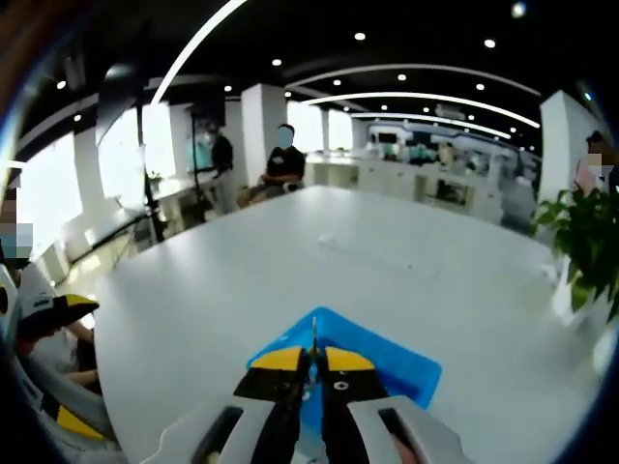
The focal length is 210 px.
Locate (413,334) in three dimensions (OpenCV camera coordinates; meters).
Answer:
(0.150, 0.131, 0.258)

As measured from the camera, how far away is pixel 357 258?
1.482 feet

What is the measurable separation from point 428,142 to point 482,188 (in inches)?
122.30

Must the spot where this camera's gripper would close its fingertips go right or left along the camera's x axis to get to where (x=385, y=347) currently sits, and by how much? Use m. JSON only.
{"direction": "right", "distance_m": 0.078}

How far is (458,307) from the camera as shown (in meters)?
0.289

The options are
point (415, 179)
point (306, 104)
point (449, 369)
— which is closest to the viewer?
point (449, 369)

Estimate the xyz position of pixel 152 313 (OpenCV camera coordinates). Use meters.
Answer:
(-0.308, 0.130, 0.293)

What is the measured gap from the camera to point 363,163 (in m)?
2.458

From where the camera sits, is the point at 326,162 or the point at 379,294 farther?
the point at 326,162

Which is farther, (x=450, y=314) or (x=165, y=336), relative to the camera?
(x=450, y=314)

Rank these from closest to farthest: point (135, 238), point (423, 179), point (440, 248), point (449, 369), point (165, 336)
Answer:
1. point (449, 369)
2. point (165, 336)
3. point (440, 248)
4. point (135, 238)
5. point (423, 179)

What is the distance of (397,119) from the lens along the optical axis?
14.040 ft

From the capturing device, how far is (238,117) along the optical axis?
3.580 m

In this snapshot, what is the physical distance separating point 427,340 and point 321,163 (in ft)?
10.704

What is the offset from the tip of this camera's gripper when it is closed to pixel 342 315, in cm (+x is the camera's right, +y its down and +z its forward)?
(4.5, 4.7, 18.2)

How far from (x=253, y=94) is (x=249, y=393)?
432.5 centimetres

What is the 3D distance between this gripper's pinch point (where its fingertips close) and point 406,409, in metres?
0.084

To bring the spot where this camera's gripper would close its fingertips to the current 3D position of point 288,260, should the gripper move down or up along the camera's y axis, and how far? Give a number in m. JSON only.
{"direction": "up", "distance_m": 0.030}

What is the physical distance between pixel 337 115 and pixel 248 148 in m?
2.811

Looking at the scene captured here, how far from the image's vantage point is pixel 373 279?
0.383m

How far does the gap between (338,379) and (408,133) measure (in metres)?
5.543

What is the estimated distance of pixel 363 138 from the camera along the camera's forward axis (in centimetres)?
506.5

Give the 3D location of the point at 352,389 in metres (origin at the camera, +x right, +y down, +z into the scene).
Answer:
(0.015, 0.053, 0.062)

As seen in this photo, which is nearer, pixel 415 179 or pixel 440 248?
pixel 440 248

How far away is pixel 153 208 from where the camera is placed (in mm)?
634

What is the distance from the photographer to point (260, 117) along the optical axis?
3.203 m

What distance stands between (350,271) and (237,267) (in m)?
0.246
